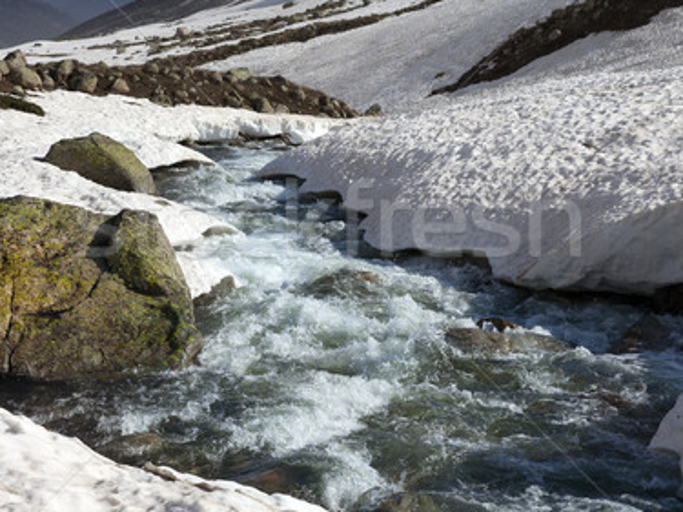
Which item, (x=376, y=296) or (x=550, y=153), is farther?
(x=550, y=153)

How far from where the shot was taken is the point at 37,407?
34.6ft

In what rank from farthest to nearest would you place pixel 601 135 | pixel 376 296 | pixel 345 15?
pixel 345 15 → pixel 601 135 → pixel 376 296

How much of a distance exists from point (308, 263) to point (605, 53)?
80.9ft

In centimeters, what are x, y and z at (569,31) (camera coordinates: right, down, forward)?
(1244, -1226, 4000)

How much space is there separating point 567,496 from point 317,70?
158 ft

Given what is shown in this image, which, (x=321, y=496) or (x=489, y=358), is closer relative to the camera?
(x=321, y=496)

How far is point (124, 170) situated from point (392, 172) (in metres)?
7.43

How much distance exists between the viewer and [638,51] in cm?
3285

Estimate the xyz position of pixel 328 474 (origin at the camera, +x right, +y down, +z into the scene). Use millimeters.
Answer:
(-158, 2656, 9123)

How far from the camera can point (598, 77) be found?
24964 mm

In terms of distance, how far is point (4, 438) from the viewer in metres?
7.30

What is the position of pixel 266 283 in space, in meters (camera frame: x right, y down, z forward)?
(-1.56, 0.56, 15.43)

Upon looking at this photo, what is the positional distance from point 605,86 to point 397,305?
39.3 ft

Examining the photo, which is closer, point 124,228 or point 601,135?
point 124,228

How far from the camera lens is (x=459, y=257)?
54.2 ft

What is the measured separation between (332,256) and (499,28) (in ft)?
111

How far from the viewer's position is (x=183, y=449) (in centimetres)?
971

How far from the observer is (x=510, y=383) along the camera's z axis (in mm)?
11534

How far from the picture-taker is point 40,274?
12048mm

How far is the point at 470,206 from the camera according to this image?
17039 millimetres

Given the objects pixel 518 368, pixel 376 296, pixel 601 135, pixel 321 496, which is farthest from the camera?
pixel 601 135

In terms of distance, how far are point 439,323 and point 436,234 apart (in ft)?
12.1
